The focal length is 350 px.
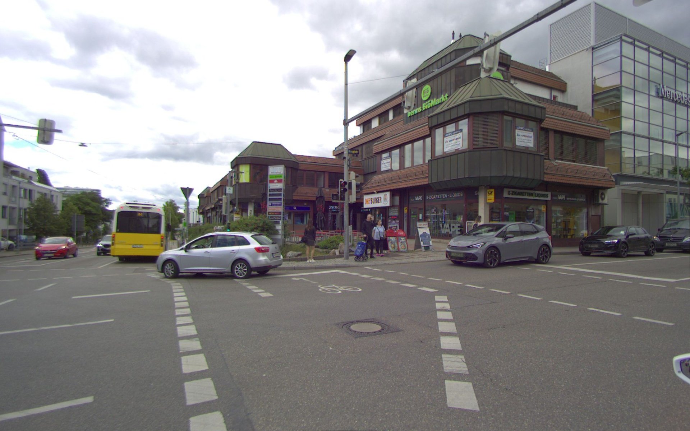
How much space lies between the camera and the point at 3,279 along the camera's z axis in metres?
11.2

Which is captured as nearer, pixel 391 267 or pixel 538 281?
pixel 538 281

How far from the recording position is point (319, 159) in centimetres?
3864

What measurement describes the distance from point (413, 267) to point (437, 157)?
418 inches

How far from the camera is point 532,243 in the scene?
518 inches

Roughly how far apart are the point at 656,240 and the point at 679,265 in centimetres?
1064

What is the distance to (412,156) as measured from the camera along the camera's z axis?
2452 centimetres

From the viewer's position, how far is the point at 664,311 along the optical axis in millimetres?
5787

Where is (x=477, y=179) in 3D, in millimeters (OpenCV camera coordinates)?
(6814, -1932, 18527)

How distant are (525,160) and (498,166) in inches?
77.7

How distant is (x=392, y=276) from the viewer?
32.2 feet

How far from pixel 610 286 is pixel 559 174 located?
14277mm

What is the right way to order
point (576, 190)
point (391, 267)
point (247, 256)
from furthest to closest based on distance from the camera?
1. point (576, 190)
2. point (391, 267)
3. point (247, 256)

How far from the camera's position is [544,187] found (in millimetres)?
21170

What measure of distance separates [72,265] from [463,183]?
20084 millimetres

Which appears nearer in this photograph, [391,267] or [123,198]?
[391,267]

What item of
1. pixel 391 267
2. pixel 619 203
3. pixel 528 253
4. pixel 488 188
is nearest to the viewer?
pixel 391 267

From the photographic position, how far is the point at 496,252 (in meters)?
12.3

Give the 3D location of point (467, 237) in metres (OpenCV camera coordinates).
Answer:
(4.21, 0.65, 12.49)

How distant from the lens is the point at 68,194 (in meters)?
75.5

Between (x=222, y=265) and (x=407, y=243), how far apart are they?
1135cm

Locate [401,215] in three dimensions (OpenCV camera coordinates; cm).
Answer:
(389, -16, 2545)
